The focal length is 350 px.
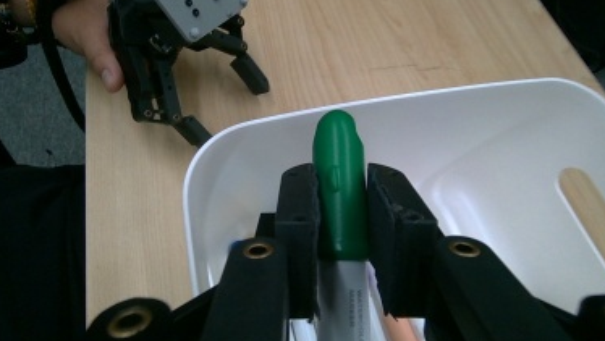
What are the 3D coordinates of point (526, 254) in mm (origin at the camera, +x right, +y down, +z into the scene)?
(181, 68, 278)

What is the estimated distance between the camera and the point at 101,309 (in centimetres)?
25.3

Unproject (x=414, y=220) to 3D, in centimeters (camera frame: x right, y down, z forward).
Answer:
(2.5, 1.1, 7.6)

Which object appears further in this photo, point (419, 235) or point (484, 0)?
point (484, 0)

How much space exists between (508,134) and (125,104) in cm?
32.5

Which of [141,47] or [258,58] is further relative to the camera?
[258,58]

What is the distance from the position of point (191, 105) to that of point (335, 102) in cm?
14.5

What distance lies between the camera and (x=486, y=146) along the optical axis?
274mm

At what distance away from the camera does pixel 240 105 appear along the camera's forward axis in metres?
0.351

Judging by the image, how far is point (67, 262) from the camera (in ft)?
1.010

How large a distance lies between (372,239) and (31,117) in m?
1.228

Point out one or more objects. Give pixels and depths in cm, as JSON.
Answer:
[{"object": "white bin", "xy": [486, 126], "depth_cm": 25.0}, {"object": "green cap", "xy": [338, 157], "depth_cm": 11.2}]

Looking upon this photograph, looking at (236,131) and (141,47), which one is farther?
(141,47)

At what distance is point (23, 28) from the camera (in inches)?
12.13

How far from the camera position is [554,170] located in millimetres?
246

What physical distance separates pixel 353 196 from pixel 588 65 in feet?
6.048

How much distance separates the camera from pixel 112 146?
30.5cm

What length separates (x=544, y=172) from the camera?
0.828 feet
